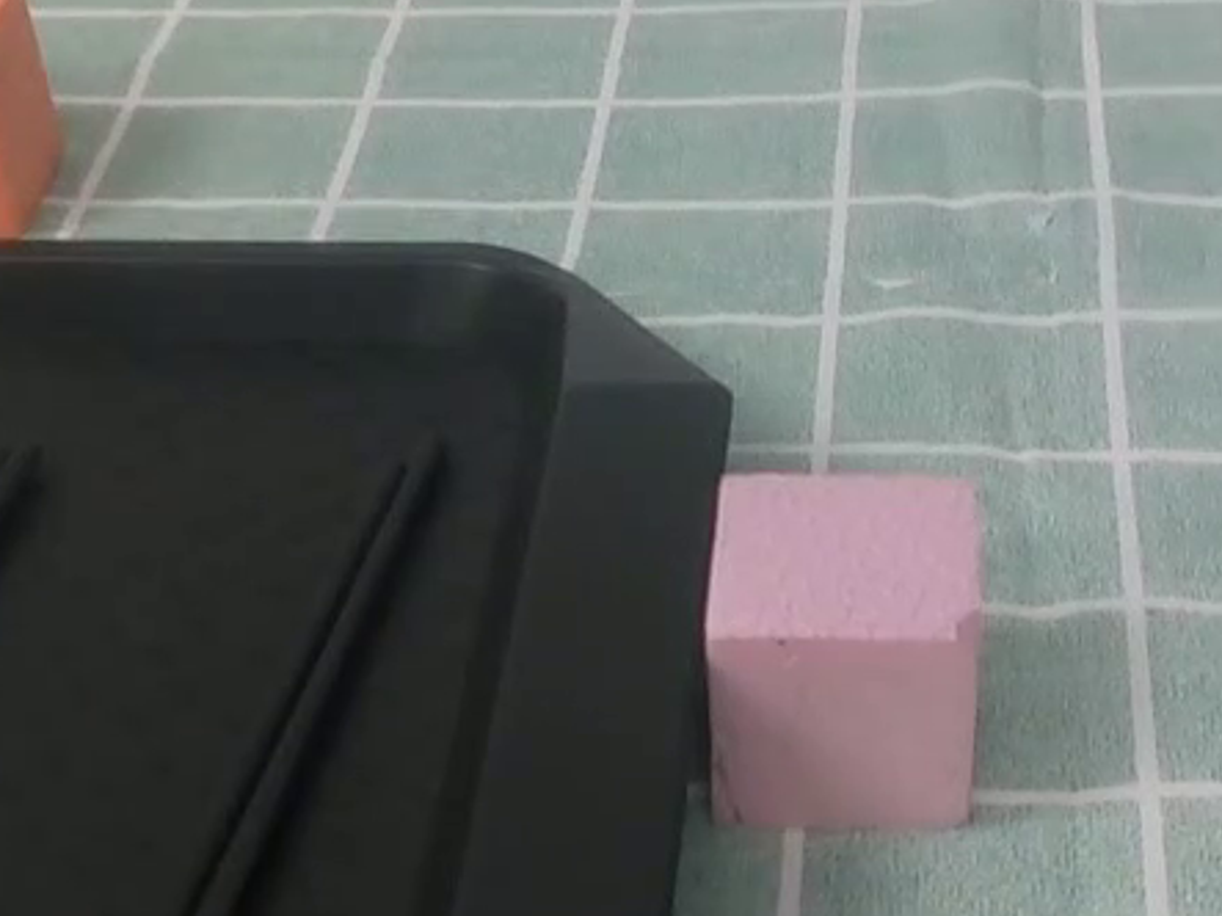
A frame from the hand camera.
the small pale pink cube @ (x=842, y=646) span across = 3.4 centimeters
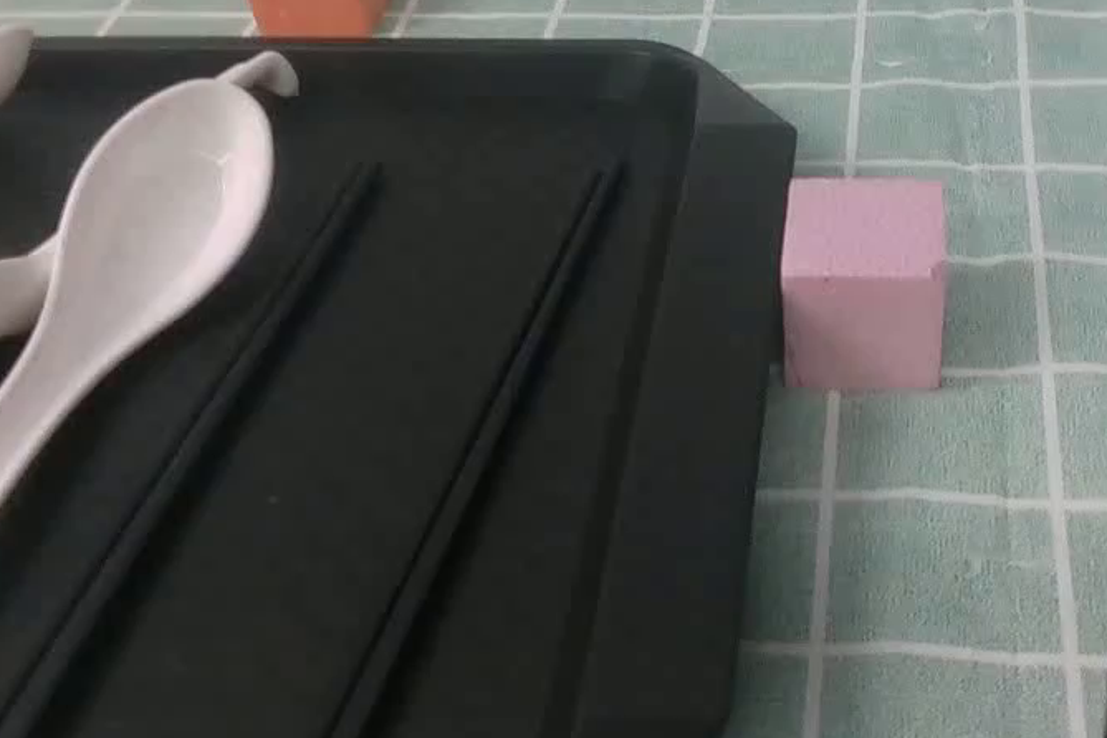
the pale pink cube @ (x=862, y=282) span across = 3.4 centimeters
